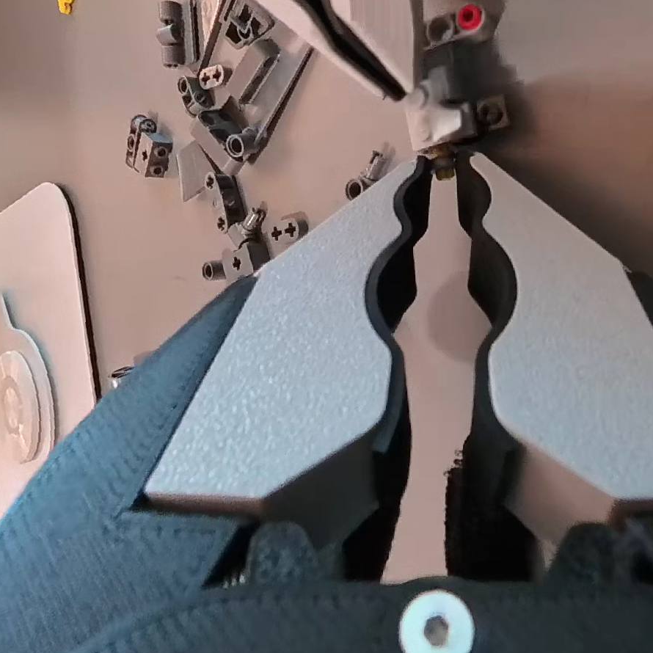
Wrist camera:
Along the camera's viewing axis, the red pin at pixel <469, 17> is 12.9 centimetres out.
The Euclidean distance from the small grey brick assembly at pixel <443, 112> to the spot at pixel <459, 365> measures 6.7 centimetres.
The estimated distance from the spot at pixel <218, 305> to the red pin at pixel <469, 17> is 9.3 centimetres.
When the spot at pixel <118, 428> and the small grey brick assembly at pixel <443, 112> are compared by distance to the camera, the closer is the spot at pixel <118, 428>.
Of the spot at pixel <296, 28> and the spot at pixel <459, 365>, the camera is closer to the spot at pixel <296, 28>.
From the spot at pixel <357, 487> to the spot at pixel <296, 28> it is 9.5 centimetres.
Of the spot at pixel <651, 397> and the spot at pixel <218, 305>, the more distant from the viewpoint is the spot at pixel <218, 305>.
